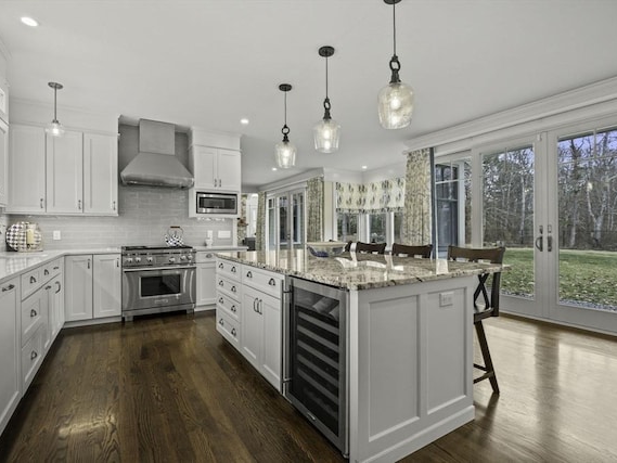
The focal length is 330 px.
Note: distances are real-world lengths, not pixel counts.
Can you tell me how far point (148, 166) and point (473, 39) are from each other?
3752mm

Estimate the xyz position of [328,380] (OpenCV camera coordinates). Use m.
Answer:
(0.10, 0.77, 1.69)

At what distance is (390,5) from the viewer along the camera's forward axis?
7.27ft

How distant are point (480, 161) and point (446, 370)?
3768 mm

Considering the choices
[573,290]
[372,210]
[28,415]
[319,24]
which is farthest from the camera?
[372,210]

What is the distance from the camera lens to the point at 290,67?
3.00 metres

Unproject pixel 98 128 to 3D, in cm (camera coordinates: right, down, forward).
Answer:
(-262, -128, 402)

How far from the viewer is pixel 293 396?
6.59ft

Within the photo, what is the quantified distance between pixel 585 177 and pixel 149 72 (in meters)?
4.71

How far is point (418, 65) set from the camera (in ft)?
9.92

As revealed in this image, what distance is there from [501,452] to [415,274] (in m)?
0.97

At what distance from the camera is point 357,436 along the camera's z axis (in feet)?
4.82

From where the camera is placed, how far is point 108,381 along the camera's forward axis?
2.39 meters

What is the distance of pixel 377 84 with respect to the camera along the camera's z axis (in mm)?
3392

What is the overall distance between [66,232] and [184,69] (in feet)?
8.77

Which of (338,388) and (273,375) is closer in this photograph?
(338,388)

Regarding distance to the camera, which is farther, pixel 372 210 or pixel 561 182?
pixel 372 210

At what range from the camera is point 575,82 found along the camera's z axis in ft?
11.3

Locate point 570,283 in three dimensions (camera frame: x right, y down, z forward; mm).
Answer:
(3003, 598, 3852)

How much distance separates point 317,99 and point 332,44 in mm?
1094

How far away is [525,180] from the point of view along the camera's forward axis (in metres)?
4.24

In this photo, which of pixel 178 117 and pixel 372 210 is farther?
pixel 372 210

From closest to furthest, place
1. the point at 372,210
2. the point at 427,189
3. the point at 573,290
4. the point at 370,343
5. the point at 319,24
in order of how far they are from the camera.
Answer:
the point at 370,343, the point at 319,24, the point at 573,290, the point at 427,189, the point at 372,210
